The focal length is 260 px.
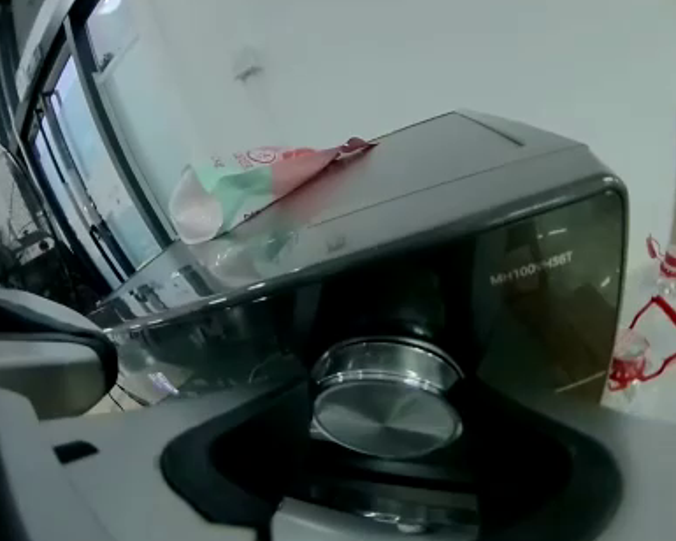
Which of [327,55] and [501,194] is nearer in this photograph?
[501,194]

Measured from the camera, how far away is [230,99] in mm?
790

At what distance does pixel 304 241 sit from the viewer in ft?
0.38

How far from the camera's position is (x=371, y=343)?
0.09m

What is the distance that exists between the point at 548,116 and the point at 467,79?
26.4cm

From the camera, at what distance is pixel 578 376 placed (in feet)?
0.28

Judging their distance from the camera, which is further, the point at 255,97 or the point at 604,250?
the point at 255,97

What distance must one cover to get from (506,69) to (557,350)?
802mm

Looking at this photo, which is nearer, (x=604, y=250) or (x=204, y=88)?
(x=604, y=250)

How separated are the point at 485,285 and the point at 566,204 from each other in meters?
0.04

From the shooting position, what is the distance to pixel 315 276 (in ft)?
0.34

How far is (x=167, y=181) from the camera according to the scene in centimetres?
147.4

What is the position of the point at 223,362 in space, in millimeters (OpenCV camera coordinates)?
(-61, 49, 136)

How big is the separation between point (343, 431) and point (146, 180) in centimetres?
202.3

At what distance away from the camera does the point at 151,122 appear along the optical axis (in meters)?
1.27

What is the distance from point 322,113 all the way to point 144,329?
783 millimetres

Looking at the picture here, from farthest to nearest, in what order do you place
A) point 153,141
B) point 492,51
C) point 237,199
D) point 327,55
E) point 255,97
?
1. point 153,141
2. point 255,97
3. point 327,55
4. point 492,51
5. point 237,199

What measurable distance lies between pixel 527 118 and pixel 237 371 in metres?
0.87

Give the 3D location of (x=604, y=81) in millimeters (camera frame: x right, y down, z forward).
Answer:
(738, -539, 406)

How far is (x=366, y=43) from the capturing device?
58.4 cm

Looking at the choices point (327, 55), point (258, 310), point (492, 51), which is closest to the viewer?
point (258, 310)

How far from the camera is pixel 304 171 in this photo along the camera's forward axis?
30.1cm

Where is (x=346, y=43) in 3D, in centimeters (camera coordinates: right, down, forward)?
(0.1, -63.6, 59.8)
